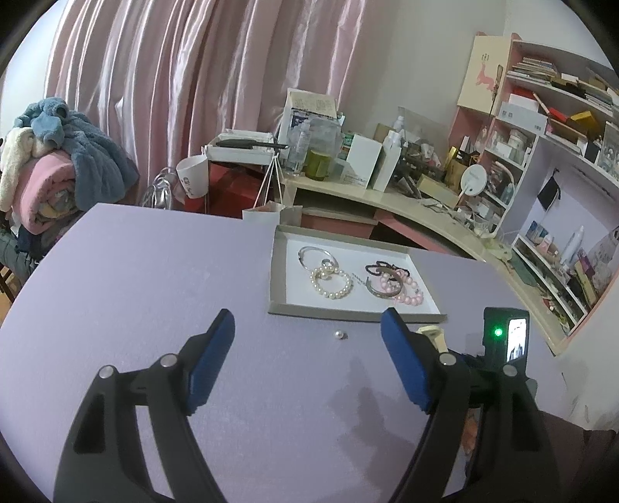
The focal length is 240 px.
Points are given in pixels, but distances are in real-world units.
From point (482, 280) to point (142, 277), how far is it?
2.512ft

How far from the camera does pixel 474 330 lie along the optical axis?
1.194ft

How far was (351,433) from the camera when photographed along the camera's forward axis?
19.8cm

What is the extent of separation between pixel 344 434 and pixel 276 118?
1090 mm

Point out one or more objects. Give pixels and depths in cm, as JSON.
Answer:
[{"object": "pearl earring", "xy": [339, 335], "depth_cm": 29.8}]

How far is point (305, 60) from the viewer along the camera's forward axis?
0.781 metres

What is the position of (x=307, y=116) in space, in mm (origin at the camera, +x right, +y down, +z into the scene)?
(-3, -493, 761)

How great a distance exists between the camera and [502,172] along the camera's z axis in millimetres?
826

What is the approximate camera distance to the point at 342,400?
23.0 centimetres

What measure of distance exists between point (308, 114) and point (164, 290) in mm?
758

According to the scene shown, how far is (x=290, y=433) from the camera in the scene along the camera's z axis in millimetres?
187

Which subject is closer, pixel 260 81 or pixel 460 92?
pixel 260 81

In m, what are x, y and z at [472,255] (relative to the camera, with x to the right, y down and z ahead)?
(0.589, 0.011, 0.709)

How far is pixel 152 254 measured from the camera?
13.06 inches

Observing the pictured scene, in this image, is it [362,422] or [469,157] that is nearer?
[362,422]

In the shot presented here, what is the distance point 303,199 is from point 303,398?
27.24 inches

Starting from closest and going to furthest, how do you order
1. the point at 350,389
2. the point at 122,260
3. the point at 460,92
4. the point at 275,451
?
the point at 275,451 < the point at 350,389 < the point at 122,260 < the point at 460,92

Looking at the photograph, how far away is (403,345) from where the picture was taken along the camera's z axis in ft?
0.292
